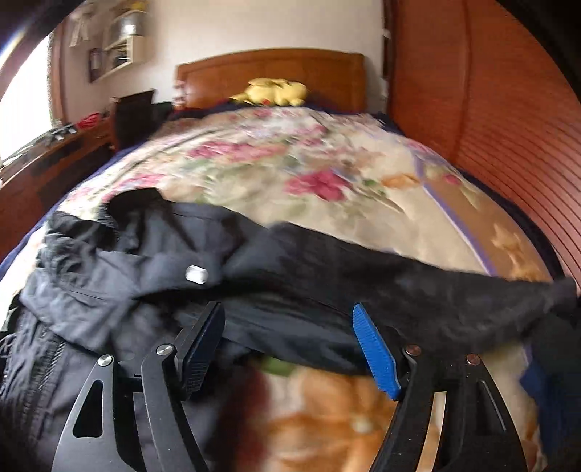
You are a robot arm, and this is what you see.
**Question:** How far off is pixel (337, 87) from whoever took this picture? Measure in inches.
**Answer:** The depth is 51.5 in.

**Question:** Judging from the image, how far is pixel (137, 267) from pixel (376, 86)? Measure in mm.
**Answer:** They're about 1912 mm apart.

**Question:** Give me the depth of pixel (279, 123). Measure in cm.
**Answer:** Somewhere near 105.3 cm.

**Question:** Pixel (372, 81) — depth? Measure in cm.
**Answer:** I'd say 132.6 cm.

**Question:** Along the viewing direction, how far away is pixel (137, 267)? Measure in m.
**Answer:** Approximately 0.222 m.

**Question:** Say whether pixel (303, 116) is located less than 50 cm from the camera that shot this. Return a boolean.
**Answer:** False

